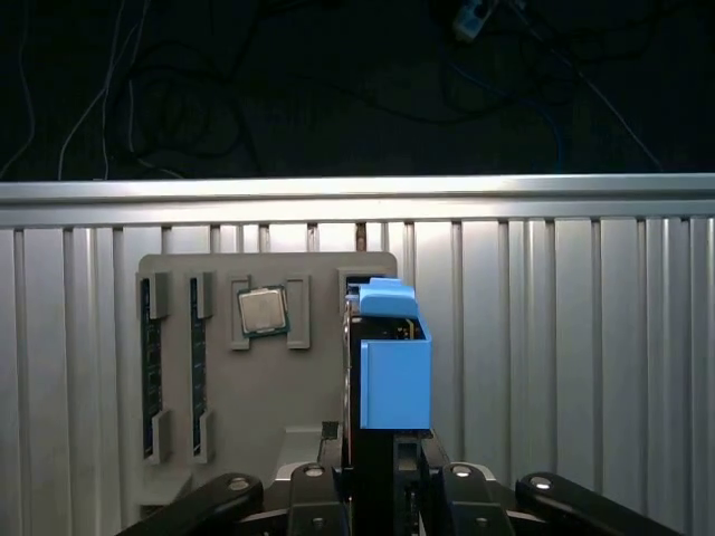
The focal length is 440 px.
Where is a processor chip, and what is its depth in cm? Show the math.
Location: (264, 315)
Endpoints: (260, 288), (266, 334)
Span in the image = √((266 − 260)² + (334 − 288)²) = 46 px
Physical span ≈ 3.6 cm
Distance from the camera = focal length × physical span ÷ span in the image = 440 × 3.6 ÷ 46 = 34.4 cm
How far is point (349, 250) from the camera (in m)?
0.364
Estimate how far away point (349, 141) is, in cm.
120.7
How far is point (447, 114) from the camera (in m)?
1.219
